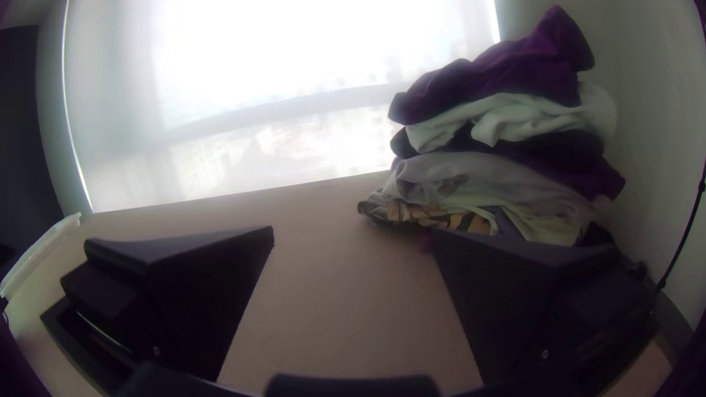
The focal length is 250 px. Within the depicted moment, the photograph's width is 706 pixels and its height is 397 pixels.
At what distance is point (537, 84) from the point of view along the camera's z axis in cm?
18.8

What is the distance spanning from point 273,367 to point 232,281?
0.169 metres

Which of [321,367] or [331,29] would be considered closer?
[321,367]

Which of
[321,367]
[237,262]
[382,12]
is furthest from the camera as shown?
[382,12]

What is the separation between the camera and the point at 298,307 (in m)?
0.234

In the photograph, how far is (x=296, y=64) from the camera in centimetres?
67.7

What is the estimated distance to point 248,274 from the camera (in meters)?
0.081

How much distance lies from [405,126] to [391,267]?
17.5cm

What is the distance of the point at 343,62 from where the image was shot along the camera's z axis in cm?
68.4

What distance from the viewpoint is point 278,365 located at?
165 mm

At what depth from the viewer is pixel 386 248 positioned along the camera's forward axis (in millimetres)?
315

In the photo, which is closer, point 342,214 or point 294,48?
point 342,214

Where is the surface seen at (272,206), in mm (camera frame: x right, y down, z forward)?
(-159, 75, 473)

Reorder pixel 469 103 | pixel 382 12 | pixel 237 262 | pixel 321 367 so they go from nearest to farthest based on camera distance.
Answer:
pixel 237 262
pixel 321 367
pixel 469 103
pixel 382 12

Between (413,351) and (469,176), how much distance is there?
0.179 metres

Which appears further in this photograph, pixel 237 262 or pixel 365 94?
pixel 365 94

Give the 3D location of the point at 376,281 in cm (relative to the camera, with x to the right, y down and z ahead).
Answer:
(2.6, 12.6, 26.1)

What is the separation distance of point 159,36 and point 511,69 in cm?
98.3

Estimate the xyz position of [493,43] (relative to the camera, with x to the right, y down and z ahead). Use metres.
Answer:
(0.463, -0.415, 0.672)

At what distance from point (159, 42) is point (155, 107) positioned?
0.235m

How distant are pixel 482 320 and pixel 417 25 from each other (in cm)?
77.6

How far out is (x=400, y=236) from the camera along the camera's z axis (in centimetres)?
33.5

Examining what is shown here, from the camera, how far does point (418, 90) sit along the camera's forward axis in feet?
0.955
